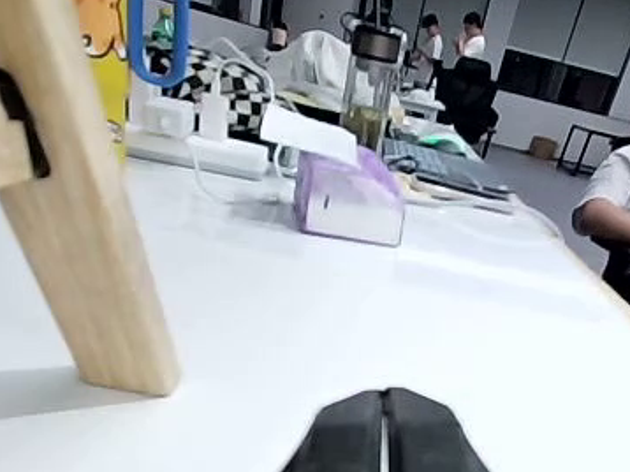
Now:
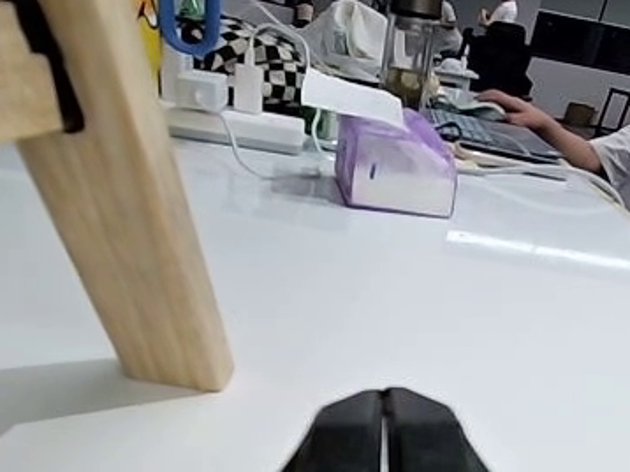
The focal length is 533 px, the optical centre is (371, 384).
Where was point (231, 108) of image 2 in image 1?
[196, 134]
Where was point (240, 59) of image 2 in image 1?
[206, 88]
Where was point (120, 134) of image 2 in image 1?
[81, 180]
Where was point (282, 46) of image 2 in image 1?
[248, 78]
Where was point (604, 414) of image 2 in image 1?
[506, 425]
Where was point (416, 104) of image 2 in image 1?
[372, 140]
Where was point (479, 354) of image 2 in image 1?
[405, 372]
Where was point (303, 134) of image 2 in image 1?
[265, 161]
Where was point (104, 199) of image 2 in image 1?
[66, 231]
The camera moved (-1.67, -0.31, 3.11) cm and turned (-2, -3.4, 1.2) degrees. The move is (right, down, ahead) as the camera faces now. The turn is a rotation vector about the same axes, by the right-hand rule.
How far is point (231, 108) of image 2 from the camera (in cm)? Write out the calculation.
Match in image 1: (196, 134)
Lens distortion: small
Without the rotation = (196, 134) rotated by (2, 3.4, -1.2) degrees = (222, 119)
Shift in y = 119 - 108 = 11 px
Pixels from centre = 119 - 384 = -265 px
Depth = (focal length * move down - pixels from centre * move ahead) / shift = (533 * (-0.31) - (-265) * 3.11) / 11 = (-165.23 - (-824.15)) / 11 = 658.92 / 11 = 59.9 cm
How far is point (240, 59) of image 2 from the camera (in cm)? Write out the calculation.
Match in image 1: (206, 88)
Lens distortion: small
Without the rotation = (206, 88) rotated by (2, 3.4, -1.2) degrees = (231, 72)
Shift in y = 72 - 59 = 13 px
Pixels from centre = 72 - 384 = -312 px
Depth = (focal length * move down - pixels from centre * move ahead) / shift = (533 * (-0.31) - (-312) * 3.11) / 13 = (-165.23 - (-970.32)) / 13 = 805.09 / 13 = 61.9 cm
